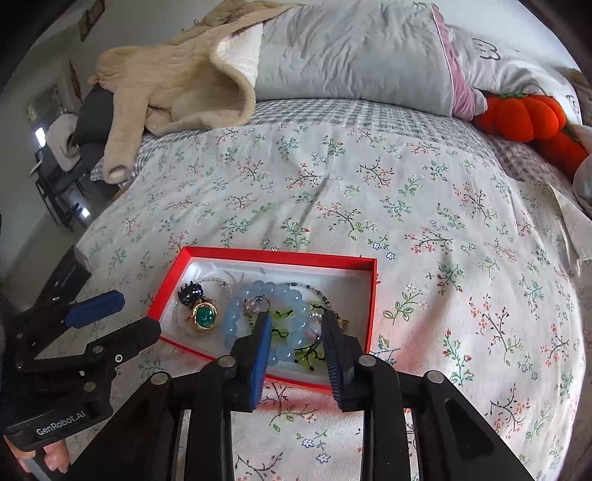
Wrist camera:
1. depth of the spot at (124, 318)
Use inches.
Close to 8.7 in.
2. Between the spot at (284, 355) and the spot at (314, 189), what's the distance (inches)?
They're about 10.1 in apart.
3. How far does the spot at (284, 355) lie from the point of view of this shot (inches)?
That's 5.4 in.
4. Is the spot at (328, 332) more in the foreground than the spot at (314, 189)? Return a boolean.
true
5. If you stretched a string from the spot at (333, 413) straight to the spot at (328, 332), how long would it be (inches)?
I get 3.6 in.
